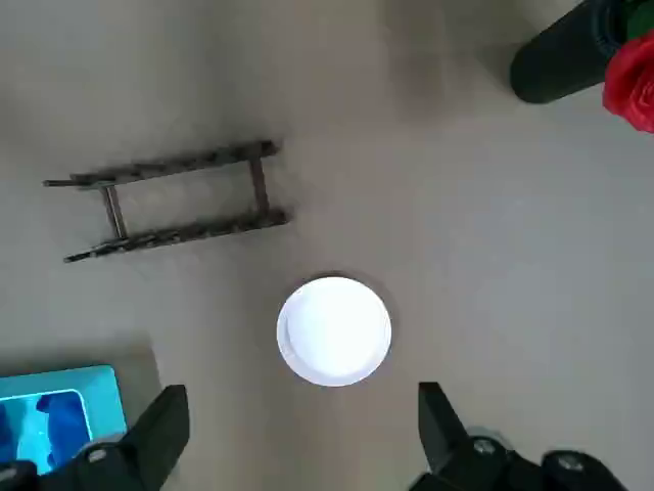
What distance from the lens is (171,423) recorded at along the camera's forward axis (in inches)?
4.99

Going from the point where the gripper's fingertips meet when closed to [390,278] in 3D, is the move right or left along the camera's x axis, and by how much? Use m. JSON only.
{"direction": "right", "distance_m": 0.110}

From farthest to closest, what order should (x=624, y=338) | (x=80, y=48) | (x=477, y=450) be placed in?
(x=624, y=338), (x=80, y=48), (x=477, y=450)

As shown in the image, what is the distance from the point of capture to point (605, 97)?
0.363m

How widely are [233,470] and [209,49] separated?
2.295 feet

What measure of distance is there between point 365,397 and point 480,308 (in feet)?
0.807

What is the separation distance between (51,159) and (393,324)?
1.987 feet

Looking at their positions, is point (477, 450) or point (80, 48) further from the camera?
point (80, 48)

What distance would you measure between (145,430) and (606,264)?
28.87 inches

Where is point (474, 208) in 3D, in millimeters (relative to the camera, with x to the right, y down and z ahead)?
(232, -62, 627)

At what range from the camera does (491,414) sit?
2.234ft

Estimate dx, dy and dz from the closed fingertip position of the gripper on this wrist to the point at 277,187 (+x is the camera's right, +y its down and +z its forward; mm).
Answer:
(-71, -148, 467)

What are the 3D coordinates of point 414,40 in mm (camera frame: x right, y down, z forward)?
(129, -310, 589)

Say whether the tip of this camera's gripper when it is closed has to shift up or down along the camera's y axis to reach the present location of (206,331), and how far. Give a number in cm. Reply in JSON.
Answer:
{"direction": "down", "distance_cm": 8.6}

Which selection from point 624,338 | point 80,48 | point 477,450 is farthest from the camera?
point 624,338

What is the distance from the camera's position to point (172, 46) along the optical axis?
1.935 ft

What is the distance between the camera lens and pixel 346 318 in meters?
0.656

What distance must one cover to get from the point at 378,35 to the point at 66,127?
1.633ft

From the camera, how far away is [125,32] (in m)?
0.587

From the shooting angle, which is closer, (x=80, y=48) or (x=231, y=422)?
(x=80, y=48)

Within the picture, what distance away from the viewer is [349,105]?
0.604 meters

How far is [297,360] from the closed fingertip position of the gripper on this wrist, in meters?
0.528

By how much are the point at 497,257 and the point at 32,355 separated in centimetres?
79.2

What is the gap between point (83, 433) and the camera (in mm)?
625

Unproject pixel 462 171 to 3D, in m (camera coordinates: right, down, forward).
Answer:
(0.210, -0.119, 0.619)

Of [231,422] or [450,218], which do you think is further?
[231,422]

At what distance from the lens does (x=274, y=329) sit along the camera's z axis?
0.658 m
